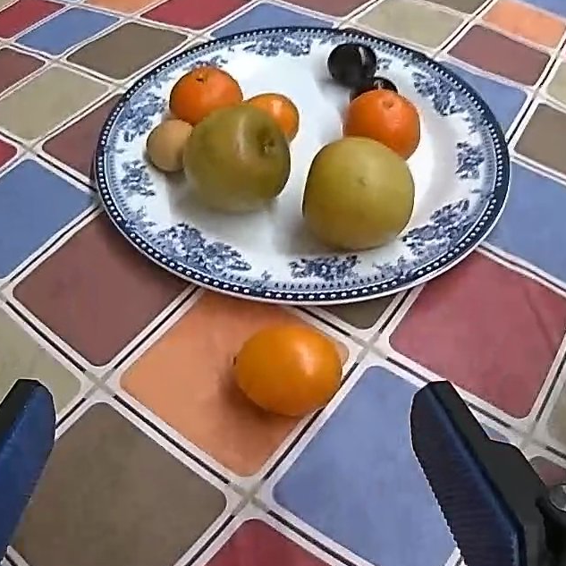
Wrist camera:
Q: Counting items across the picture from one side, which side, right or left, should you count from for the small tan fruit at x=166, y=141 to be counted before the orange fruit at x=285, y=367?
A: left
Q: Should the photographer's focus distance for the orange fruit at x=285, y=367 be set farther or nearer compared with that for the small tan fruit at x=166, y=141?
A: nearer
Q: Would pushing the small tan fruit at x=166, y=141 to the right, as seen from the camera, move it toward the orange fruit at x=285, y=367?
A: yes
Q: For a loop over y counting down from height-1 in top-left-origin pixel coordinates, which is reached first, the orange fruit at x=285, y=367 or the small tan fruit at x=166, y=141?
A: the orange fruit
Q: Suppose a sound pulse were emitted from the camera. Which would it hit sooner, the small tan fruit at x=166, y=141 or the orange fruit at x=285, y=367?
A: the orange fruit
